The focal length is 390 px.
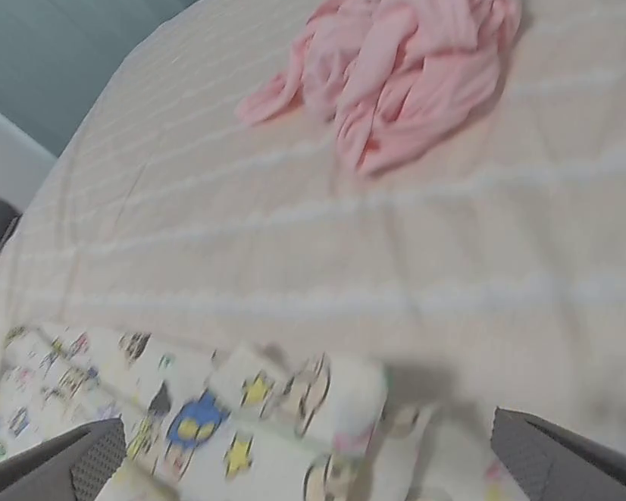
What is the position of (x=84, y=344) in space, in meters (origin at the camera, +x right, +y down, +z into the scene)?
(-0.255, 0.108, 0.396)

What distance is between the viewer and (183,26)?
1045 millimetres

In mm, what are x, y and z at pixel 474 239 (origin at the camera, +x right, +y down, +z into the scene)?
(96, -6, 224)

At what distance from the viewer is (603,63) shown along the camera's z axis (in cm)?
22.6

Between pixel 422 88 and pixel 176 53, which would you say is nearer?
pixel 422 88

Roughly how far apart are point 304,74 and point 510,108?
18.8 centimetres

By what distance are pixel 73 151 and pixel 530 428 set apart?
119.0 cm

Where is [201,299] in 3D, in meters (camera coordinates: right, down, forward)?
(-0.096, 0.042, 0.329)

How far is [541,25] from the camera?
277mm

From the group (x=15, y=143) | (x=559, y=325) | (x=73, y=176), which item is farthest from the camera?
(x=15, y=143)

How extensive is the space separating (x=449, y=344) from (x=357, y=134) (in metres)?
0.16

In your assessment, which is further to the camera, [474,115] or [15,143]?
[15,143]

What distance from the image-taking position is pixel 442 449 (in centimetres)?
15.6

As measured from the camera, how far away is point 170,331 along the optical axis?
33.0 centimetres

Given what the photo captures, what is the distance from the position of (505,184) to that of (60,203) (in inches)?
34.33

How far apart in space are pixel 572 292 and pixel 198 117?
539 millimetres

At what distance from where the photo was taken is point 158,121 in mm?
659

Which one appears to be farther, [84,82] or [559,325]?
[84,82]

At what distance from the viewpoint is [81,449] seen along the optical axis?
0.07 m

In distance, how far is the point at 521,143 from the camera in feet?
0.78

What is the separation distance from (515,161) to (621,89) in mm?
93

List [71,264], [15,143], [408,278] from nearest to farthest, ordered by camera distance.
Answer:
[408,278]
[71,264]
[15,143]

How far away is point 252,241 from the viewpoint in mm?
333
